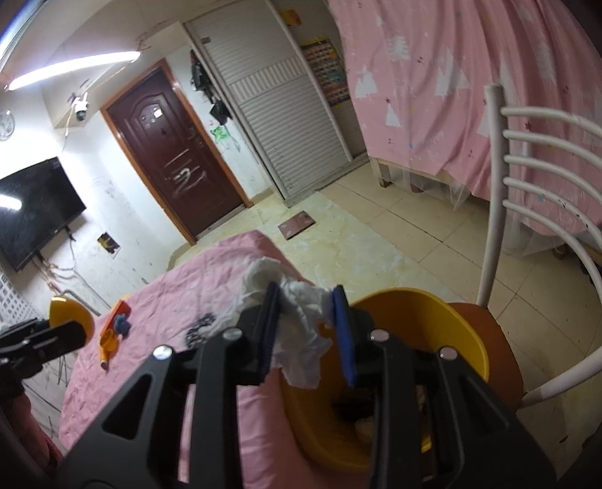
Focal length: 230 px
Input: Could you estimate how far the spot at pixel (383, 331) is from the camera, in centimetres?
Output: around 8.0 centimetres
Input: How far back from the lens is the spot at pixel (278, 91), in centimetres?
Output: around 166.4 centimetres
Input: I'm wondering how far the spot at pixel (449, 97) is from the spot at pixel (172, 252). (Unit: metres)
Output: around 3.028 metres
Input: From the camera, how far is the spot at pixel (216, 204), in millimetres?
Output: around 2562 millimetres
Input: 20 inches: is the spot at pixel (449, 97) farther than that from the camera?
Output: yes
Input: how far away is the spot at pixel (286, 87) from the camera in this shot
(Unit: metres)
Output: around 1.670 metres
